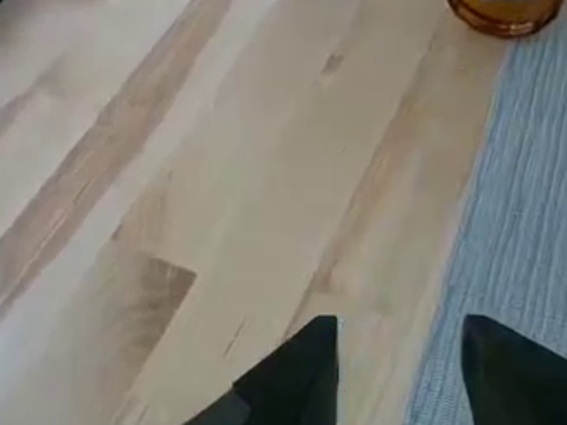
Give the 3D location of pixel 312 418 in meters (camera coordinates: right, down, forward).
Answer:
(0.004, 0.027, 0.072)

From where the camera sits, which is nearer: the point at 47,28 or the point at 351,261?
the point at 351,261

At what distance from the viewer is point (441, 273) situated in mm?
230

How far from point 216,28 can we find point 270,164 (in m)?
0.098

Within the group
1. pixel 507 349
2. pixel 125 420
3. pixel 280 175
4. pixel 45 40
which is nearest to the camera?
pixel 507 349

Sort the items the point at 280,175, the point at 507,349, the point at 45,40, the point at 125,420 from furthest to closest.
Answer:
the point at 45,40 → the point at 280,175 → the point at 125,420 → the point at 507,349

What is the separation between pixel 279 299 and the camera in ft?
0.768

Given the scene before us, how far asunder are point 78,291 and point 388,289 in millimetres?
131

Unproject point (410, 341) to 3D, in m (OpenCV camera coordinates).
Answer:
(0.051, 0.051, 0.217)

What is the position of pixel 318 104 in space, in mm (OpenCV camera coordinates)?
(19, -54, 284)

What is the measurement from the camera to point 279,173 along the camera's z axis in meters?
0.266

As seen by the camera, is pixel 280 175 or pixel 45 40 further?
pixel 45 40

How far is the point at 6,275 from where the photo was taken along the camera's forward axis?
256 mm

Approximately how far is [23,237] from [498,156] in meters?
0.221

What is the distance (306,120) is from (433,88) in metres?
0.066

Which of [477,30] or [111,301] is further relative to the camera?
[477,30]

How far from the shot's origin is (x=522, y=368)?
76 mm

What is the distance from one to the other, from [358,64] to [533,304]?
0.499ft

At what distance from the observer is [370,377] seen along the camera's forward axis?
0.212 meters

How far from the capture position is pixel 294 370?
79 millimetres

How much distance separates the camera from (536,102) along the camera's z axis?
269 mm

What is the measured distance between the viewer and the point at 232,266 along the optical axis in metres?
0.244

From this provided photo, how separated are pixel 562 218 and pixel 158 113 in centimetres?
20.1
